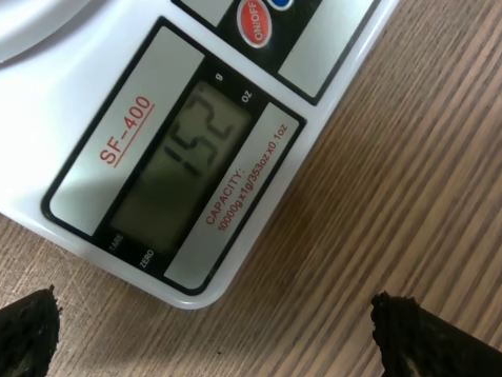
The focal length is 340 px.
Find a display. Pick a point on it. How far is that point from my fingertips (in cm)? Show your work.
Where the fingertips would meet: pixel (222, 311), depth ≈ 9.5 cm
Display: pixel (208, 130), depth ≈ 10.5 cm
Forward = object depth − fingertip depth = 10.5 − 9.5 = 1.0 cm
Right of the fingertips ≈ -0.4 cm
Down from the fingertips ≈ -5.2 cm
Distance = √(forward² + right² + down²) = √(1.0² + (-0.4)² + (-5.2)²) = 5.3 cm
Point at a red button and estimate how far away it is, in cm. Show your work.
Pixel: (253, 16)
Edges: (238, 24), (270, 24)
Span in the image = 270 − 238 = 32 px
Physical span ≈ 1.0 cm
Distance from the camera = focal length × physical span ÷ span in the image = 340 × 1.0 ÷ 32 = 10.6 cm
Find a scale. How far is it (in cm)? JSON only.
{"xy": [132, 136], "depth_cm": 10.1}
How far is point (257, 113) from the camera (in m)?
0.108
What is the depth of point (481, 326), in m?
0.137
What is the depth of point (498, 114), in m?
0.136
